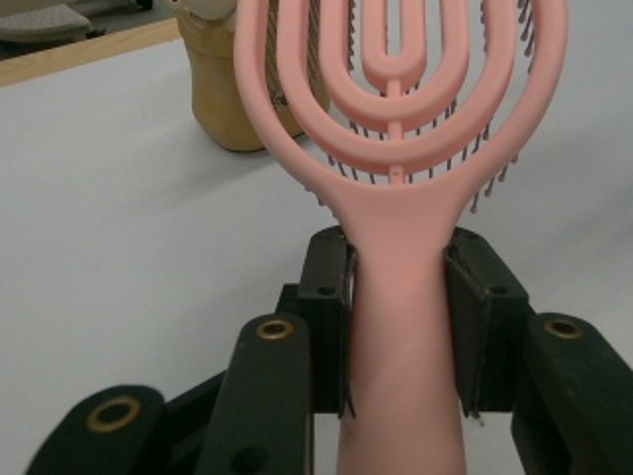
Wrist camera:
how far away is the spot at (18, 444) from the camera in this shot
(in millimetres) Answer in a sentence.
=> The distance between the lens and the spot at (18, 444) is 164 mm.
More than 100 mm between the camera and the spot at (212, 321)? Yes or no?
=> yes
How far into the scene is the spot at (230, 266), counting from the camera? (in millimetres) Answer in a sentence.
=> Along the camera's viewing axis, the spot at (230, 266) is 210 mm out.
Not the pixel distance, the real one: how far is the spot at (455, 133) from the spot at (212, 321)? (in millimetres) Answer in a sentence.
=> As the crow flies, the spot at (455, 133) to the spot at (212, 321) is 143 mm.
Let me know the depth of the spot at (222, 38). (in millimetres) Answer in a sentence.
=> The camera sees the spot at (222, 38) at a depth of 210 mm.
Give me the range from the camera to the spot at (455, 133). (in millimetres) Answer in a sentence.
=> As far as I can tell, the spot at (455, 133) is 82 mm from the camera.
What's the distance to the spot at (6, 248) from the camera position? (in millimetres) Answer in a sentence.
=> The camera is separated from the spot at (6, 248) by 227 mm.
